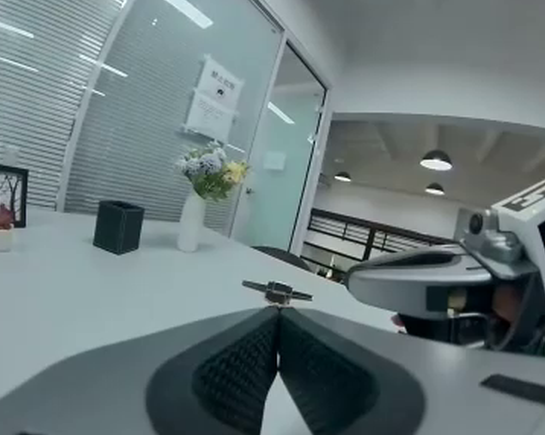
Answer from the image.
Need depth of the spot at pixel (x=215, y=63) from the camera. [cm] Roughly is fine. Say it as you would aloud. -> One hundred twenty-one centimetres.
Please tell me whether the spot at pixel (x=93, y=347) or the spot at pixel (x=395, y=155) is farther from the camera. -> The spot at pixel (x=395, y=155).
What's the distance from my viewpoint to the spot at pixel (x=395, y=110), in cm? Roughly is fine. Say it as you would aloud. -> Two hundred seven centimetres.
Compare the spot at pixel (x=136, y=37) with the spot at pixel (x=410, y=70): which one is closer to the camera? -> The spot at pixel (x=136, y=37).
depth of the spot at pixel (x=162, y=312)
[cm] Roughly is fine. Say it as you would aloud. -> Thirty-five centimetres.
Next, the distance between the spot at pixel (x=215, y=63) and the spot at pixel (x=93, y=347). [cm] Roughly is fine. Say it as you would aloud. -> One hundred forty-nine centimetres.
